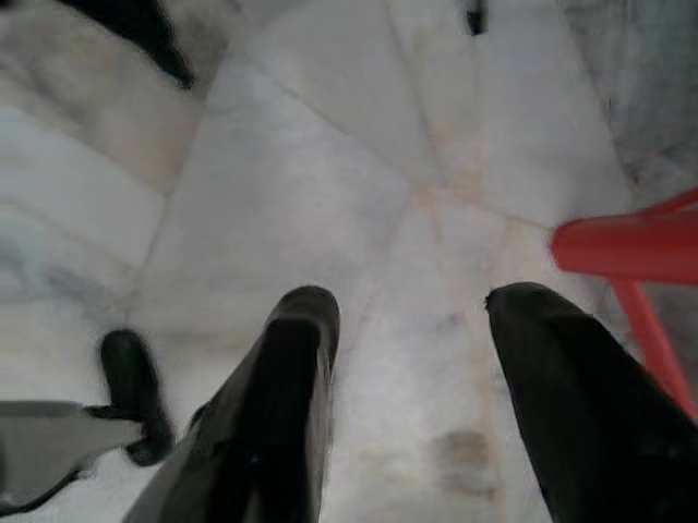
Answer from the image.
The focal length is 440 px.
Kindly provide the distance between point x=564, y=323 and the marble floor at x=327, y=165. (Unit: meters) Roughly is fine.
Roughly 0.58 metres
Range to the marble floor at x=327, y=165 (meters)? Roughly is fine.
Roughly 0.64 metres
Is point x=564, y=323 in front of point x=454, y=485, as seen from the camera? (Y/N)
Y
